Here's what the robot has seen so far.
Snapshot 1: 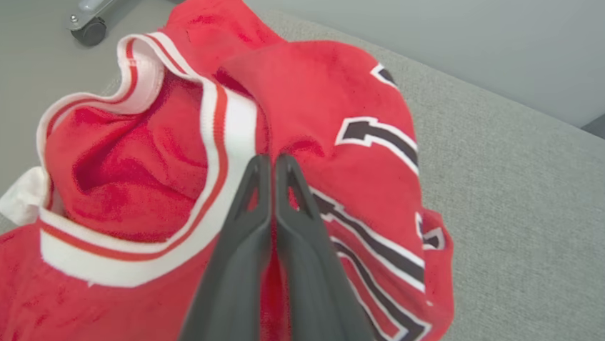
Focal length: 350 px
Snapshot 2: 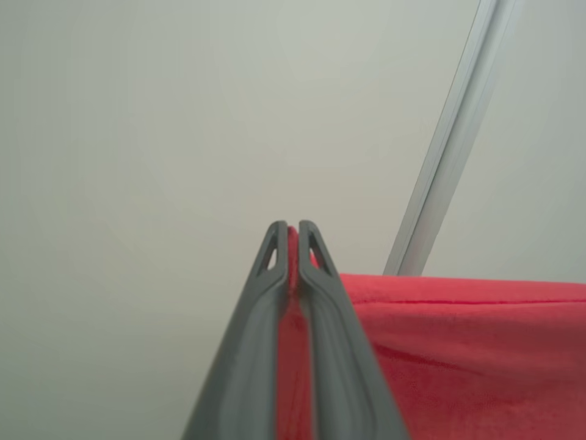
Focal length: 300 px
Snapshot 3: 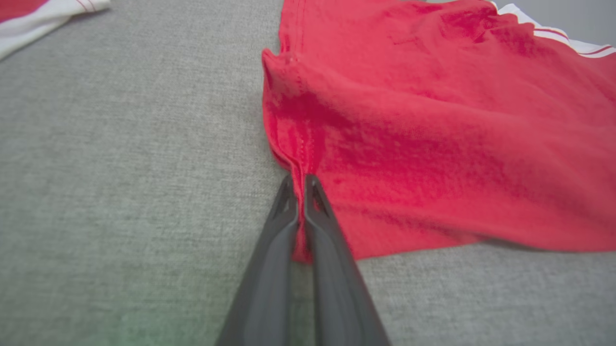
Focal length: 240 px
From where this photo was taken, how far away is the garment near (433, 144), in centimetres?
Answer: 10.6
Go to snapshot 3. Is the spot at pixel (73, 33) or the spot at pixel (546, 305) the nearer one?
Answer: spot at pixel (546, 305)
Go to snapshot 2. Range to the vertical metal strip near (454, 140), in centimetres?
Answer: 44.3
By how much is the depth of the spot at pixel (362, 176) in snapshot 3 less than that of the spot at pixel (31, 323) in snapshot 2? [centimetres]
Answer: 29.7
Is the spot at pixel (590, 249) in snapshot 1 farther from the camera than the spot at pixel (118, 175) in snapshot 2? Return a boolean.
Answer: false
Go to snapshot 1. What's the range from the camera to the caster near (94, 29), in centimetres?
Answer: 70.9
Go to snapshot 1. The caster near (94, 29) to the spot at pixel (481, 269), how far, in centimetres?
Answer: 82.2
